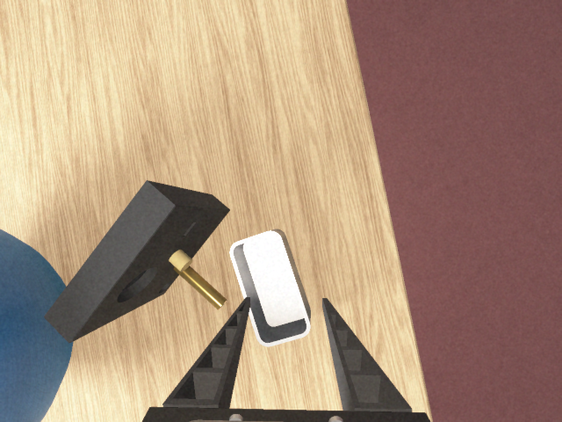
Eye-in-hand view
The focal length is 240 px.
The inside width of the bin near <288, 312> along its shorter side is 3.8 centimetres.
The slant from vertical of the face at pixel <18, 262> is 15 degrees.
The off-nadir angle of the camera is 8 degrees.
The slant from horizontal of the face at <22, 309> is 77 degrees.
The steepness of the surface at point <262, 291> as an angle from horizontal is 1 degree.
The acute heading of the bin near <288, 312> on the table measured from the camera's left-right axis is 71 degrees.
